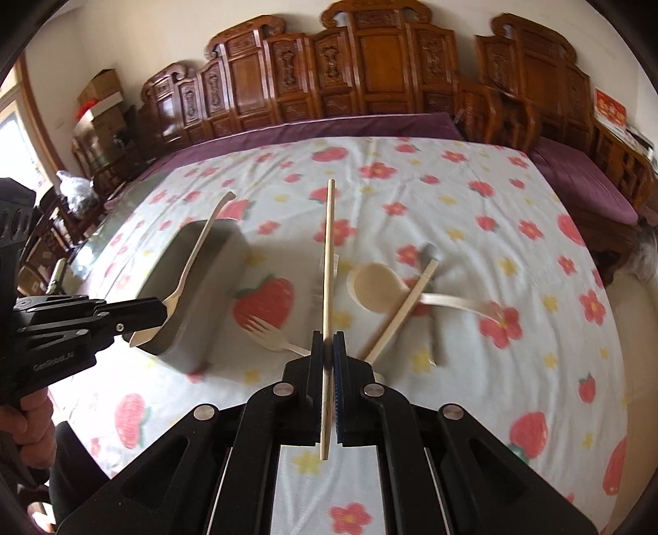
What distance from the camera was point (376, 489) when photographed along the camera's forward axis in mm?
154

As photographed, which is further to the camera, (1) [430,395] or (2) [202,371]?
(2) [202,371]

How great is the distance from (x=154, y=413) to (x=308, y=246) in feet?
0.98

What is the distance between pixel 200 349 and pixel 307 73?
1270 millimetres

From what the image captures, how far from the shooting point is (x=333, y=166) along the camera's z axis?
0.47m

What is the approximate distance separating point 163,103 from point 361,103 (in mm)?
1352

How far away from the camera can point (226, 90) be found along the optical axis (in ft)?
3.47

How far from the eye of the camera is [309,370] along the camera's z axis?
92 millimetres

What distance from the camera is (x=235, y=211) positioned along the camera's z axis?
1.434 ft

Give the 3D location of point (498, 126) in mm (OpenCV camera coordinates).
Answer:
(452, -400, 467)

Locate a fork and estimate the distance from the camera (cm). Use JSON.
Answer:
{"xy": [267, 333], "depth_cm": 26.8}

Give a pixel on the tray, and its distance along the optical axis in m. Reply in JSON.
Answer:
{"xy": [193, 329], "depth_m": 0.238}

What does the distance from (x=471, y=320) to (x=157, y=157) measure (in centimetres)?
207.8

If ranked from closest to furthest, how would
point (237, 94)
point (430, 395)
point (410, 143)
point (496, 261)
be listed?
point (430, 395) < point (496, 261) < point (410, 143) < point (237, 94)

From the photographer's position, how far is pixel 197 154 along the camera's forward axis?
112.6 cm

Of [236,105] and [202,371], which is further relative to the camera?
[236,105]

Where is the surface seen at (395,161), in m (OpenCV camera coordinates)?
(0.133, -0.230, 0.451)

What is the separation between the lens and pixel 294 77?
956mm

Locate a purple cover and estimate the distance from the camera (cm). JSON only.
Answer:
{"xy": [329, 128], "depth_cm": 92.4}

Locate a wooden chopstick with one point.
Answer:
(329, 247)

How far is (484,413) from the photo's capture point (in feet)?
0.57

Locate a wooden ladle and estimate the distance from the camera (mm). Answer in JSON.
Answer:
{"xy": [372, 284], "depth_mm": 260}
